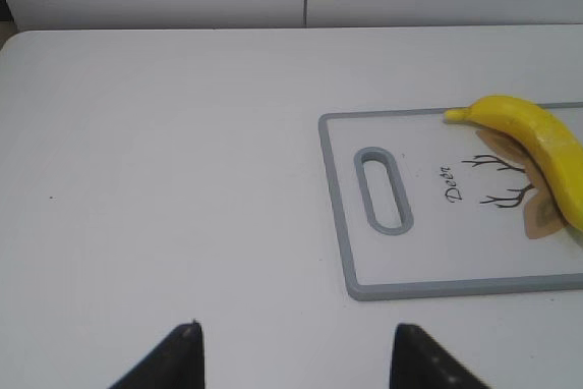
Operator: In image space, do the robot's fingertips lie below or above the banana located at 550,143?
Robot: below
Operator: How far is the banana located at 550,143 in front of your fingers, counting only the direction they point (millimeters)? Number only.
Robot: 359
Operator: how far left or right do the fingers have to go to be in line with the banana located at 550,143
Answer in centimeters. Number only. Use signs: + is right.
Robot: 23.6
